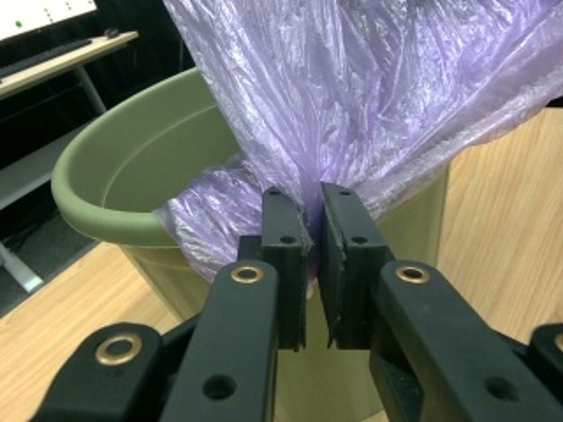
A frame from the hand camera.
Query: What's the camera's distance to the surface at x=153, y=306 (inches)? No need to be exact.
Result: The depth is 15 in.
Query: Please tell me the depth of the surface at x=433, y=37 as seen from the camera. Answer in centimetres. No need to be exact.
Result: 14 cm or so.
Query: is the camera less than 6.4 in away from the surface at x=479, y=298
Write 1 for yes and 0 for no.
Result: 0
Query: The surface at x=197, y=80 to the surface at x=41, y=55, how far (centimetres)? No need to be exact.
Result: Looks like 174 cm.
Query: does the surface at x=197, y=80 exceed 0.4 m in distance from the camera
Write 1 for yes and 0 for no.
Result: 0
